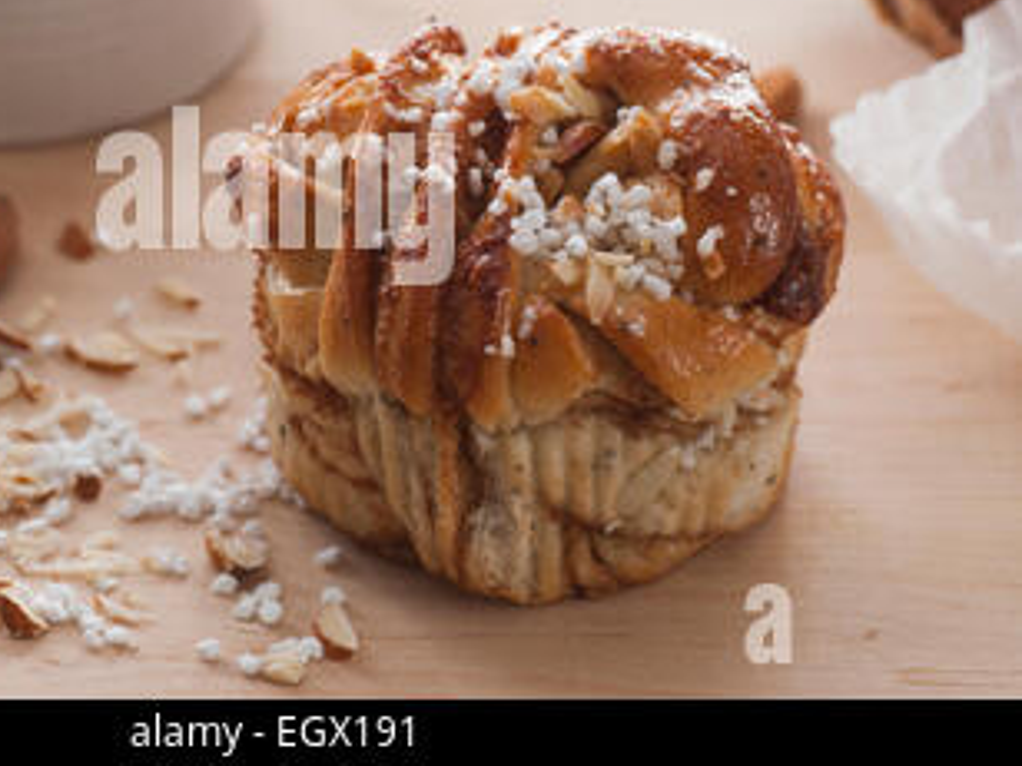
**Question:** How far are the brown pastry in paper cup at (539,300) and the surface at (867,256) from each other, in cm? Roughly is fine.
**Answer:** 11 centimetres

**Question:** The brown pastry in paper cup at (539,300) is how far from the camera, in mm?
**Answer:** 440 millimetres

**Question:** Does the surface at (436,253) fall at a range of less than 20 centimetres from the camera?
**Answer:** no

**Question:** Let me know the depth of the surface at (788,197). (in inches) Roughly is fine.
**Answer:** 18 inches

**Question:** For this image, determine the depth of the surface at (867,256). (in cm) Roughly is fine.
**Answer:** 53 centimetres

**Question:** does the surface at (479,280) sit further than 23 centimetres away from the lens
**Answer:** yes

